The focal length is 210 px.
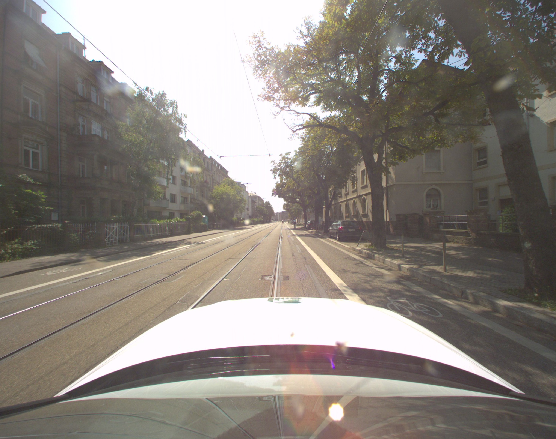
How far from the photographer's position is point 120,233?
15.2 meters

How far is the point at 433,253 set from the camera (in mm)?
8102

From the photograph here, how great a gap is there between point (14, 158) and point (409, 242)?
81.7 feet

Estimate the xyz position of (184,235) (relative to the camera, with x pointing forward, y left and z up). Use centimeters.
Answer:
(2282, 1067, -192)

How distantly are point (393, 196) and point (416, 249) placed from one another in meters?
8.77

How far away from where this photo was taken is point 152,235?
1829 cm

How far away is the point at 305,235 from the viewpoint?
21.3 metres

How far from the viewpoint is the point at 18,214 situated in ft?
32.8

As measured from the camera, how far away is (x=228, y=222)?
43.2 m

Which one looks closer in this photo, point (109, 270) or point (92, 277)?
point (92, 277)

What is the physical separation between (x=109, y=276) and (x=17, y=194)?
10370 mm

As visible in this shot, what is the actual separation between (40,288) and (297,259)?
712cm

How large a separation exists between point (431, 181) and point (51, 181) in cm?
2872

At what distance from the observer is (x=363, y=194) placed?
22.4m

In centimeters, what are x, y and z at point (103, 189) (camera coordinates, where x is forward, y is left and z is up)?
(1765, 1512, 243)

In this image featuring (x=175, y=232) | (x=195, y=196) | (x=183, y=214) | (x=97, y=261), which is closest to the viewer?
(x=97, y=261)

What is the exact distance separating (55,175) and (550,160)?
32.3 metres

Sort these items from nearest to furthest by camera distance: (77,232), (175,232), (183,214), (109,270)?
(109,270), (77,232), (175,232), (183,214)

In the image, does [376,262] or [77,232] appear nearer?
[376,262]

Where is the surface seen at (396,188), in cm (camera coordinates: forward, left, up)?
(1612, -889, 230)

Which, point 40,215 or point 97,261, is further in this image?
point 40,215

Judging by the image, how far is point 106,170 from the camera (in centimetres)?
2087

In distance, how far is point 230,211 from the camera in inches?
1645
